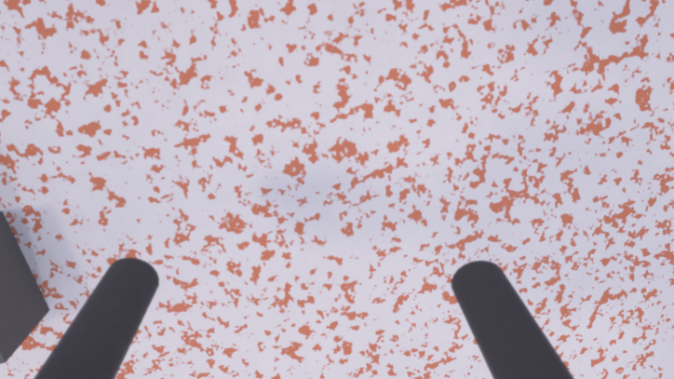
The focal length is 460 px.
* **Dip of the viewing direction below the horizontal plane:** 72°
